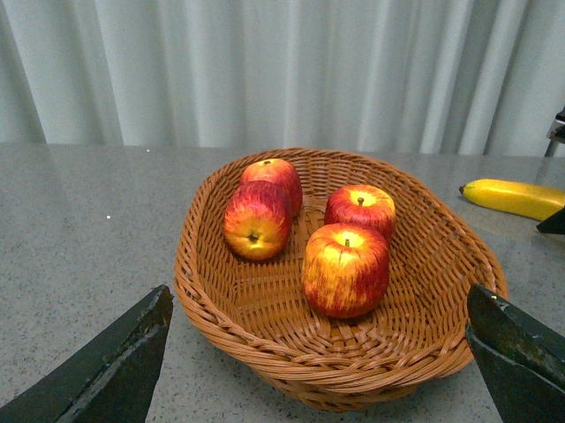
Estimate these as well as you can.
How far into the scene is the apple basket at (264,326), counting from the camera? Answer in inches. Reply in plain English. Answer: From where the picture was taken, the apple basket at (264,326) is about 10.5 in away.
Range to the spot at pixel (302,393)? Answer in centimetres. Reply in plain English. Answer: The distance from the camera to the spot at pixel (302,393) is 20.0 cm.
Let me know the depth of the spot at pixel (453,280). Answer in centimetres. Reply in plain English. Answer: The range from the camera to the spot at pixel (453,280) is 27.3 cm.
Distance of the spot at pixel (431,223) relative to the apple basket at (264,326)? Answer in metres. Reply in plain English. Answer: The vector from the apple basket at (264,326) to the spot at pixel (431,223) has a length of 0.183 m.
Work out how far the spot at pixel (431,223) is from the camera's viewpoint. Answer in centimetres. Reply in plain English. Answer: The spot at pixel (431,223) is at a depth of 33.1 cm.
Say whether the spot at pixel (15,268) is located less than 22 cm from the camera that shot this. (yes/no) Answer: no
